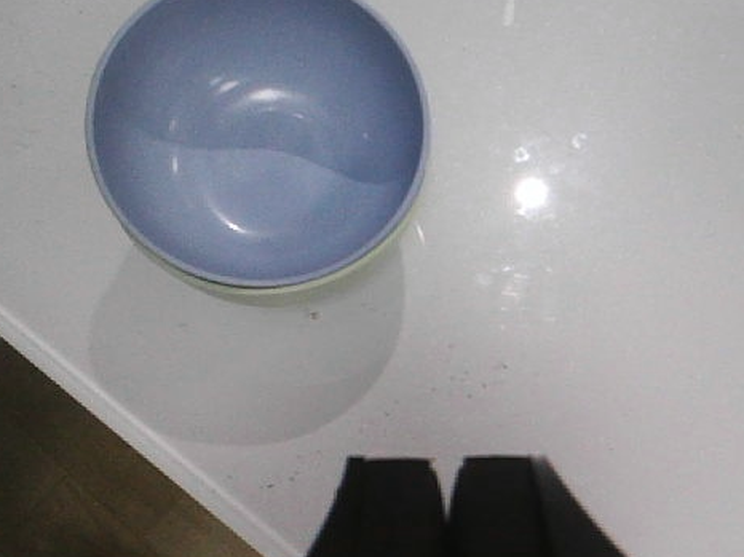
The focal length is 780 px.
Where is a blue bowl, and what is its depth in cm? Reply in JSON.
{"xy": [257, 107], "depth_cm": 37.3}
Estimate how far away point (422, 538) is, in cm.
9.3
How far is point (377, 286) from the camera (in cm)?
37.0
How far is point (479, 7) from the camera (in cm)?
44.1
